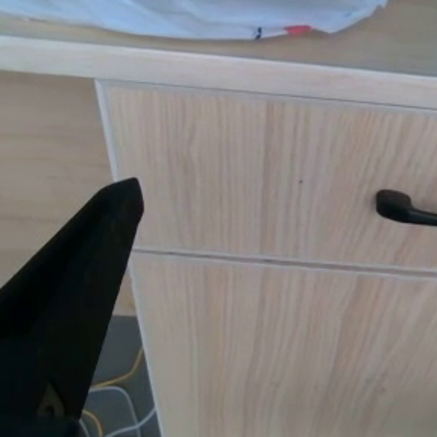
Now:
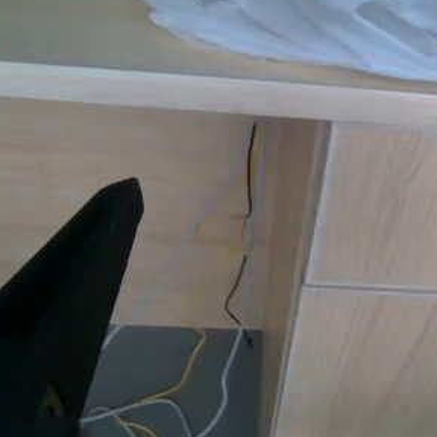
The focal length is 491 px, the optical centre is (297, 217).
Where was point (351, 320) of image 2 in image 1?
[181, 288]
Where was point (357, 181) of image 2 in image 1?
[141, 142]
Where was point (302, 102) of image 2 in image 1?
[52, 60]
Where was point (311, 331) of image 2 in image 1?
[144, 297]
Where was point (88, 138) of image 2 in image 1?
[26, 125]
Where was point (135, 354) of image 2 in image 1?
hidden
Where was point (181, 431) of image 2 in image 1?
[127, 417]
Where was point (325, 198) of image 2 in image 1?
[116, 159]
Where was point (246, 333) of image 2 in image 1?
hidden
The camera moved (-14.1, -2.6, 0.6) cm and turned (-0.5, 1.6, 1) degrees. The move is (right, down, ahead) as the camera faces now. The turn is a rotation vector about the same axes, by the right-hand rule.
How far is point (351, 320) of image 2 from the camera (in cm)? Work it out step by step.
In image 1: (181, 288)
Lens distortion: small
Corrected for the turn = (181, 288) rotated by (0.5, -1.6, -1) degrees = (168, 286)
Shift in x = 168 - 351 = -183 px
Pixels from centre = 168 - 297 = -129 px
Depth = (focal length · move right - pixels from centre · move ahead) / shift = (491 · (-14.1) - (-129) · 0.6) / (-183) = (-6923.1 - (-77.4)) / (-183) = -6845.7 / (-183) = 37.4 cm
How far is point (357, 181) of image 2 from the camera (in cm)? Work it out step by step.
In image 1: (141, 142)
Lens distortion: small
Corrected for the turn = (141, 142) rotated by (0.5, -1.6, -1) degrees = (124, 140)
Shift in x = 124 - 357 = -233 px
Pixels from centre = 124 - 297 = -173 px
Depth = (focal length · move right - pixels from centre · move ahead) / shift = (491 · (-14.1) - (-173) · 0.6) / (-233) = (-6923.1 - (-103.8)) / (-233) = -6819.3 / (-233) = 29.3 cm
